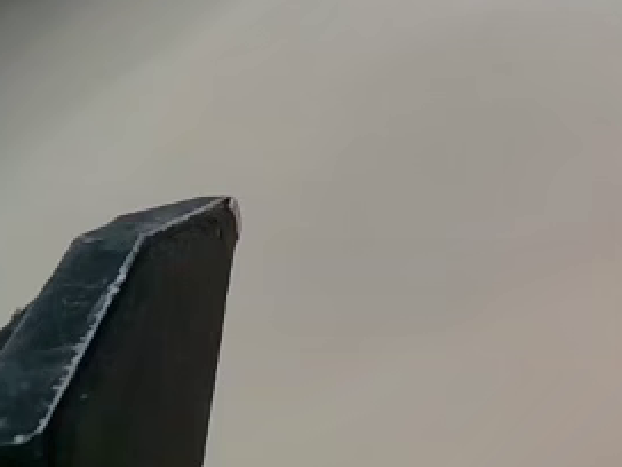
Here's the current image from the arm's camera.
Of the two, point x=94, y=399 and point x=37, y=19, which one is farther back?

point x=37, y=19

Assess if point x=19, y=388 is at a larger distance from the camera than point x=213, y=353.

no

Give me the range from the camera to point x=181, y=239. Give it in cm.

about 8.8 centimeters

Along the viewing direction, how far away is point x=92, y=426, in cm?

about 6.5 centimeters

